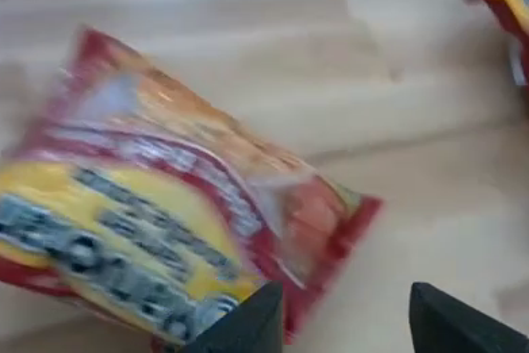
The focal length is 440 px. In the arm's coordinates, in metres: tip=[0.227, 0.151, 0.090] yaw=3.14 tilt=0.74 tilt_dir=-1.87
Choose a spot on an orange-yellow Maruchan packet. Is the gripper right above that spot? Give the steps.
Orange-yellow Maruchan packet: at (144, 211)
Where the gripper would land: (274, 338)
Gap right in the image ≈ -0.057 m
Gap up in the image ≈ 0.038 m
Image right, in the arm's axes = (cos(yaw), sin(yaw)) = (cos(3.14), sin(3.14)) = (-1.000, 0.002)
Image up, in the arm's axes = (-sin(yaw), cos(yaw)) = (-0.002, -1.000)
Move = gap right × image right + gap up × image up = -0.057 × (-1.000, 0.002) + 0.038 × (-0.002, -1.000) = (0.057, -0.038) m
New position = tip + move = (0.227, 0.151) + (0.057, -0.038) = (0.284, 0.113) m
Distance to move = √(0.057² + (-0.038)²) = 0.069 m
Lined up (within 0.02 m)? 0.069 ≥ 0.02, so no
